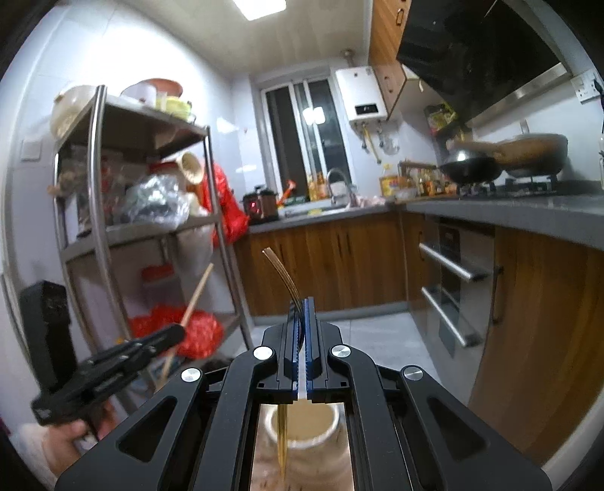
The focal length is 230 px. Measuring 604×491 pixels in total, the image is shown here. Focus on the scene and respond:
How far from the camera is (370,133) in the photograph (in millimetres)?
1827

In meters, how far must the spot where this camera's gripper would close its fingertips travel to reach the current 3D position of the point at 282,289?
1.59

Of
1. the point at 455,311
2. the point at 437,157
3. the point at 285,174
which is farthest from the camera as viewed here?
the point at 285,174

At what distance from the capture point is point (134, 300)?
0.76 meters

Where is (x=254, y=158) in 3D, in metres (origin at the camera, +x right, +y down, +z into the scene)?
(-0.434, -0.831, 1.965)

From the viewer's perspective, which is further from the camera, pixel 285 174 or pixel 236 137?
pixel 285 174

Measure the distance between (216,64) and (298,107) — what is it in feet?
3.15

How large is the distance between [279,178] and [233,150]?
0.56 meters

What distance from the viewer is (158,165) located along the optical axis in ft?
2.57

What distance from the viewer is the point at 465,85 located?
0.71 m

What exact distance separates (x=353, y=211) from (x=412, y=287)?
2.070 feet

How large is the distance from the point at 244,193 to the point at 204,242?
1.08 metres

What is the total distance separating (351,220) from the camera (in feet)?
4.91

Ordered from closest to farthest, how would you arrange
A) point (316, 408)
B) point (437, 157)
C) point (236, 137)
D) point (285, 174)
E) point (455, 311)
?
point (316, 408)
point (455, 311)
point (437, 157)
point (236, 137)
point (285, 174)

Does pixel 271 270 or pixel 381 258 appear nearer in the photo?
pixel 381 258

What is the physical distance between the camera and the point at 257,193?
172.1 cm

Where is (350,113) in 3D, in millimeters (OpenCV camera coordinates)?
(409, -1149, 1699)

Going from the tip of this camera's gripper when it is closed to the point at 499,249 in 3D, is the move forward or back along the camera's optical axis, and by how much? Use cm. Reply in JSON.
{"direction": "forward", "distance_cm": 24.8}

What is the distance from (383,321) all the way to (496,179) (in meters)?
1.16

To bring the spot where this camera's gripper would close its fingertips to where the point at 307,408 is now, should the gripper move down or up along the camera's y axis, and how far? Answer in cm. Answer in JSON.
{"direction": "down", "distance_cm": 14.6}

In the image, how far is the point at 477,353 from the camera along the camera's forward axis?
18.85 inches

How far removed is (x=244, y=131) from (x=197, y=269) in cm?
146.6

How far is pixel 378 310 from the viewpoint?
5.187 feet

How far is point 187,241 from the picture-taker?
3.140ft

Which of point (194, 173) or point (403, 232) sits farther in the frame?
point (403, 232)

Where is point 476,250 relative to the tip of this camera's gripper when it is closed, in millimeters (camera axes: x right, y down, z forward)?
(461, -36, 362)

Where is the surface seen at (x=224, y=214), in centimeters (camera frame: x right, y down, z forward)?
(-50.2, -22.5, 142.0)
